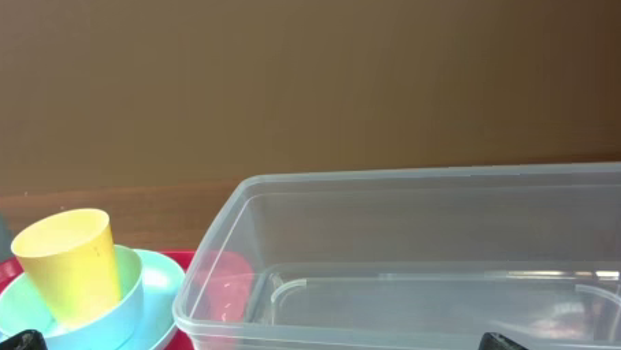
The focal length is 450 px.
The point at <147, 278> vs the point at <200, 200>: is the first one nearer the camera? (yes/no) Yes.
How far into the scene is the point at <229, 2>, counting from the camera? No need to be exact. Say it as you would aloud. Five hundred thirty-four millimetres.
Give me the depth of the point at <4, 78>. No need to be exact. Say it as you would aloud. Five hundred eighty-three millimetres.
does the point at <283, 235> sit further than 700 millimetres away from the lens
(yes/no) No.
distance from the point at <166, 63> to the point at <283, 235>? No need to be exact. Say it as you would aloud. Three hundred thirteen millimetres.
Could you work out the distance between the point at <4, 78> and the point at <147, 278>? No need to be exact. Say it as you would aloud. Four hundred seven millimetres.
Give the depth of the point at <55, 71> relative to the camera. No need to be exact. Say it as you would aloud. Five hundred seventy-seven millimetres.
